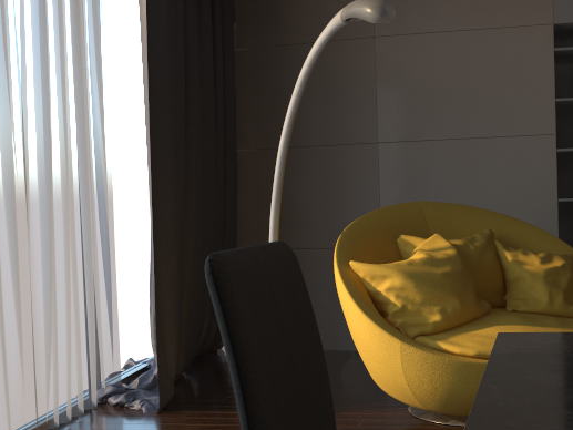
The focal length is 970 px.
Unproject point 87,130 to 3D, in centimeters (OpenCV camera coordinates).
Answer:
(-100, -42, 499)

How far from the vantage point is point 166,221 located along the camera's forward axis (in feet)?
16.8

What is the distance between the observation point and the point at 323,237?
21.8 ft

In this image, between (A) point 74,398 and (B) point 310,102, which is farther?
(B) point 310,102

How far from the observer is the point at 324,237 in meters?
6.63

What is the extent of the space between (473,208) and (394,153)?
1.33 metres

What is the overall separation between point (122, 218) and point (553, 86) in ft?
9.23

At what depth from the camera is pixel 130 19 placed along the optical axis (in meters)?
6.11

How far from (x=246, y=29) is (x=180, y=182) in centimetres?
175

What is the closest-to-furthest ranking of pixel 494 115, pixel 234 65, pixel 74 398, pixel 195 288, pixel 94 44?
1. pixel 74 398
2. pixel 94 44
3. pixel 195 288
4. pixel 494 115
5. pixel 234 65

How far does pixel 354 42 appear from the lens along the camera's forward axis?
6502mm

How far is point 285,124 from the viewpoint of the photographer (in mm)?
4469

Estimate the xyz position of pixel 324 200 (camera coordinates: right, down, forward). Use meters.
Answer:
(0.26, -0.10, 6.62)

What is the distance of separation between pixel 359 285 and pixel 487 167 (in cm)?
218

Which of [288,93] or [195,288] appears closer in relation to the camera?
[195,288]

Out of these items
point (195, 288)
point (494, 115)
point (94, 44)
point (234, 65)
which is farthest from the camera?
point (234, 65)

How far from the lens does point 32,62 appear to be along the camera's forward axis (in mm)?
4504

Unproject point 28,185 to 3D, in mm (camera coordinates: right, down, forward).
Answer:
(-1129, -127, 4382)

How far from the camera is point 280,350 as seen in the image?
136 cm

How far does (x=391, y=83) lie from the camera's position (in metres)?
6.42

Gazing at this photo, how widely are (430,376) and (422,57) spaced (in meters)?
2.91

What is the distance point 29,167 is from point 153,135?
2.61 feet

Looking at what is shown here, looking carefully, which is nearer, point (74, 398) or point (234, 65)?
point (74, 398)
